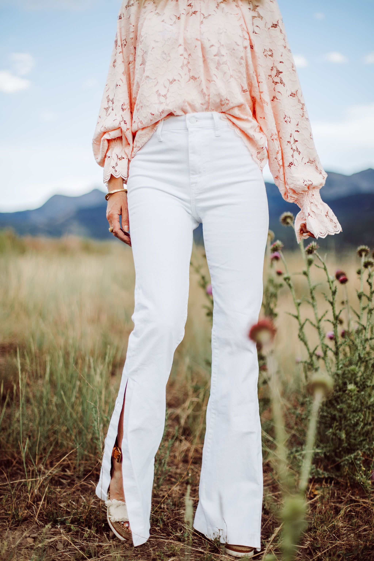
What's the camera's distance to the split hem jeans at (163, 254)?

Looks like 1.25 meters.

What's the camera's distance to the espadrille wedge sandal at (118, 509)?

Looks like 1.31 meters.

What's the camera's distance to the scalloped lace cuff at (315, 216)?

Looks like 1.38 meters.

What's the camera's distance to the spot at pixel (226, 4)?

Looks like 1.31 meters.

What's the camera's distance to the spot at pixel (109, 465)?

Looks like 1.29 meters.

